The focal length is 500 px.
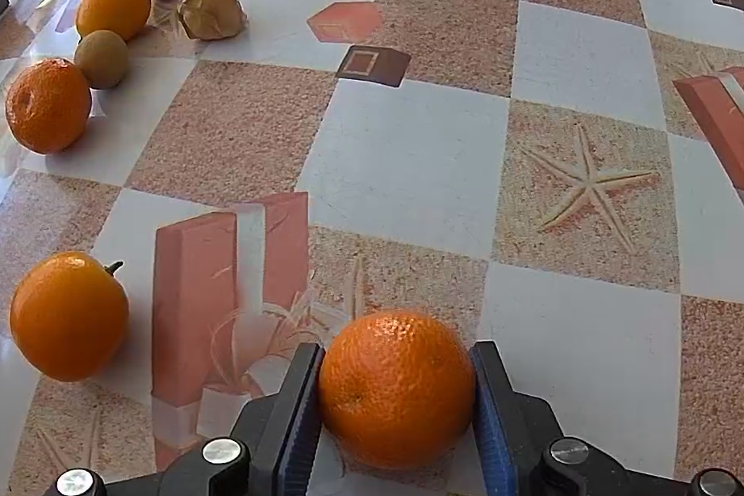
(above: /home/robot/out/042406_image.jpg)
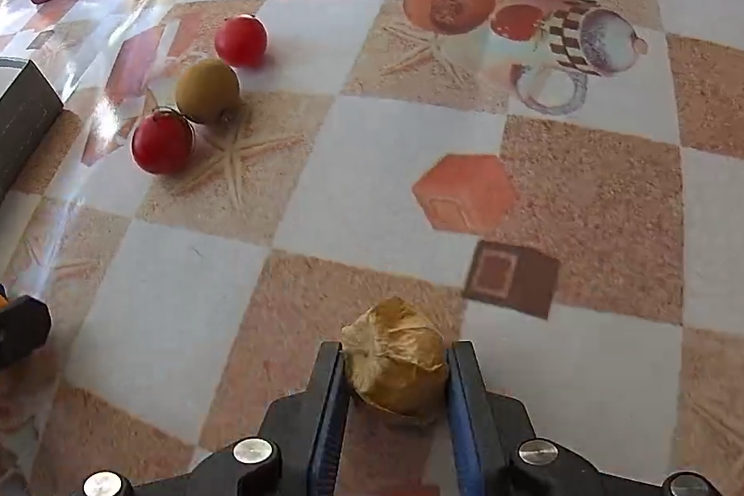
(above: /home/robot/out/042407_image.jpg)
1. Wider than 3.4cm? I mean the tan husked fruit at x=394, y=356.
nope
